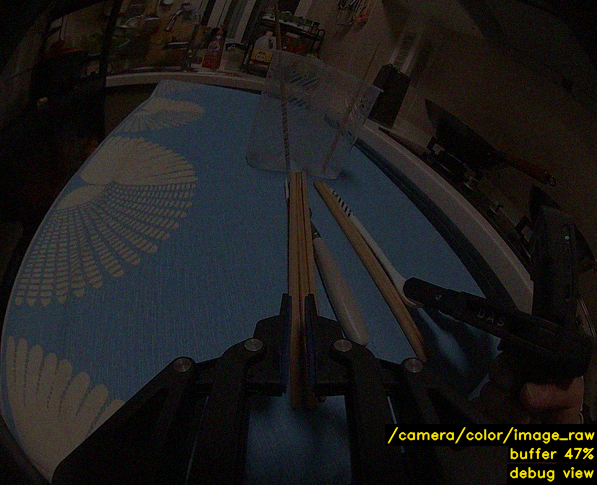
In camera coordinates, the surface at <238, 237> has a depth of nineteen centimetres.
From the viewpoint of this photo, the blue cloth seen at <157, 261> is fourteen centimetres away.
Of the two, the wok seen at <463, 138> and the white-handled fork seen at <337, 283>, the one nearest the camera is the white-handled fork.
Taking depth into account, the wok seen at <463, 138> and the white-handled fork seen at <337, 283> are fifty-nine centimetres apart.
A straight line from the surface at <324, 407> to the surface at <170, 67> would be one hundred forty-four centimetres long.
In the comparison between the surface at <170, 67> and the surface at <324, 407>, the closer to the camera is the surface at <324, 407>.
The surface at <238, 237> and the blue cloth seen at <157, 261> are seven centimetres apart.
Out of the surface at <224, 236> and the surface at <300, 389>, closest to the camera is the surface at <300, 389>.
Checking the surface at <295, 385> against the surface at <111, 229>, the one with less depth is the surface at <295, 385>.
